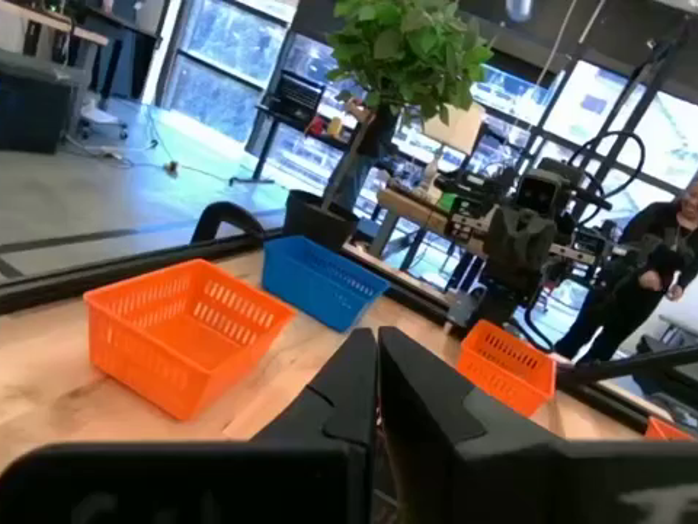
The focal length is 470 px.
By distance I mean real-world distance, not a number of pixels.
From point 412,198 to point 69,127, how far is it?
2.789 m

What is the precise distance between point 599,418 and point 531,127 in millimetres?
3524

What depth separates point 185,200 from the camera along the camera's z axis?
3.512m

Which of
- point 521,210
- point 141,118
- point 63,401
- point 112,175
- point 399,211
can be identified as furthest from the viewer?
point 141,118

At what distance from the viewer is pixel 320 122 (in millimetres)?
4114

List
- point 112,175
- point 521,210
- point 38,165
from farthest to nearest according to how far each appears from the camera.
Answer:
point 112,175, point 38,165, point 521,210

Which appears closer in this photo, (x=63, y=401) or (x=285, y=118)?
(x=63, y=401)

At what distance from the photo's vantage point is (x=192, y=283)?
44.8cm

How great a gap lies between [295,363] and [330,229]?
27.7 centimetres

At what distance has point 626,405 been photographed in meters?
0.733

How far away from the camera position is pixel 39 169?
288.5 centimetres

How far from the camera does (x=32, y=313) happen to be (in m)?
0.364

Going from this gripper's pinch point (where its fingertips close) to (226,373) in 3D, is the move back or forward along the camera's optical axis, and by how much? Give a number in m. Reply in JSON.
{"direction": "forward", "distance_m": 0.224}

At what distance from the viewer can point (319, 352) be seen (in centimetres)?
50.8

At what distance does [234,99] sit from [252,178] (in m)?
0.803

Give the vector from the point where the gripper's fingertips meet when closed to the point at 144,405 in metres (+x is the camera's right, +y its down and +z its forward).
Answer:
(-0.151, 0.081, 0.217)

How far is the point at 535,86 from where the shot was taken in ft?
12.118

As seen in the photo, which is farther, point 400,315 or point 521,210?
point 400,315

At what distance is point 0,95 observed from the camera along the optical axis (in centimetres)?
272.2

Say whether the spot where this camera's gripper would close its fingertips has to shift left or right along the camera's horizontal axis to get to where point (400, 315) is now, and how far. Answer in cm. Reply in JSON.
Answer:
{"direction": "right", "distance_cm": 7.2}

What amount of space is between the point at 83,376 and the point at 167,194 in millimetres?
3388

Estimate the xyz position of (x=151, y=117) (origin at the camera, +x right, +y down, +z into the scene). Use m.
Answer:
(-2.103, -1.539, 4.934)

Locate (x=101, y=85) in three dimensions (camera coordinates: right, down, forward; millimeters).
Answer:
(-2233, -1588, 4139)

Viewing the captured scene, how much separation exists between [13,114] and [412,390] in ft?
11.774

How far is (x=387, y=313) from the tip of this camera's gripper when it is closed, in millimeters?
603

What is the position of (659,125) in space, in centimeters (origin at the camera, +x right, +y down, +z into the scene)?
(239.3, -104.9, 370.9)

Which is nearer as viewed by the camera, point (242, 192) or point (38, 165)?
point (38, 165)
